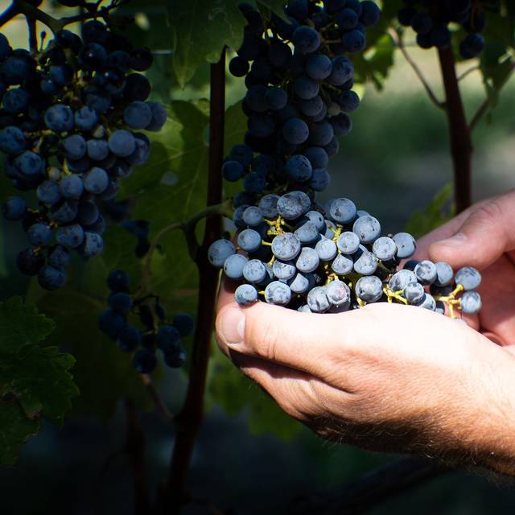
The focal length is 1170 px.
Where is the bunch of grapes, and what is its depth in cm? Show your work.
Location: (335, 261)
Edge pixels: (216, 241), (475, 287)
Size in pixels = √((475 - 216)² + (287 - 241)²) = 263 px
Actual size ≈ 11.6 cm
Depth = focal length · actual size / size in pixels = 1170 · 11.6 / 263 = 51.6 cm
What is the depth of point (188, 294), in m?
0.640
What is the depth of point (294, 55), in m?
0.514
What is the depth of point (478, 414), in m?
0.537
